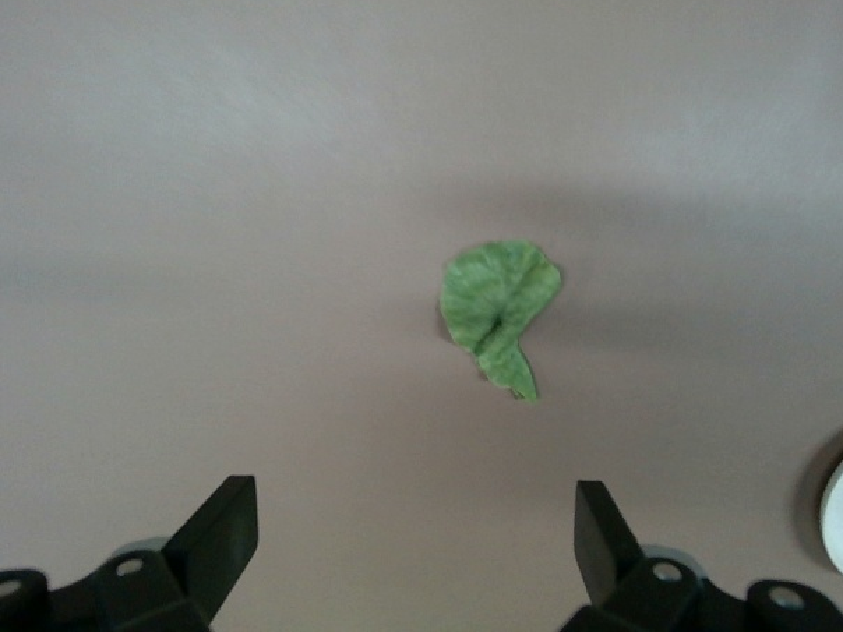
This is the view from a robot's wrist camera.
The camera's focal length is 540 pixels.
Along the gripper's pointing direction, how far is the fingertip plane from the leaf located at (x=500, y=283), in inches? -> That'd be 12.1 in.
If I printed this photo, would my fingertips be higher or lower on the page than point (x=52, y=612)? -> In the photo, the fingertips appear higher than point (x=52, y=612).
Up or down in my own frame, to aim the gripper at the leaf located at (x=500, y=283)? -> Move the gripper up.
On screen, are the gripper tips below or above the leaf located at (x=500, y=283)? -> The gripper tips appear below the leaf located at (x=500, y=283) in the image.
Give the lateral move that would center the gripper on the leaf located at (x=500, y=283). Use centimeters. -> 5.2 cm to the right.
